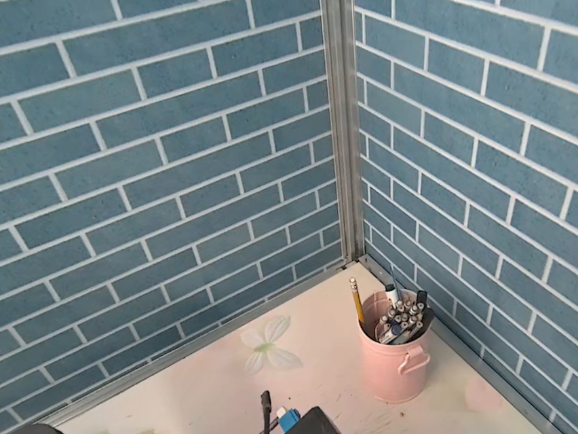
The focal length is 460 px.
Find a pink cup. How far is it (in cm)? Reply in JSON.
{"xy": [394, 363], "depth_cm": 56.5}
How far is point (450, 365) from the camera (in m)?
0.666
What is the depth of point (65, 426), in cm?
63.0
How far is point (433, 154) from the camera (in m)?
0.592
